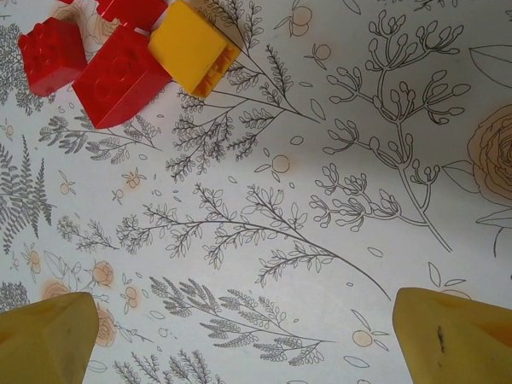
### Suppose the lens faces south horizontally: is the red lego at pixel <52, 49> more to the east or west of the image centre?
East

### Which way would a fan aimed from the orange-yellow lego at pixel <189, 46> at the red lego at pixel <52, 49> push the air, right or left as seen by the camera?
Left

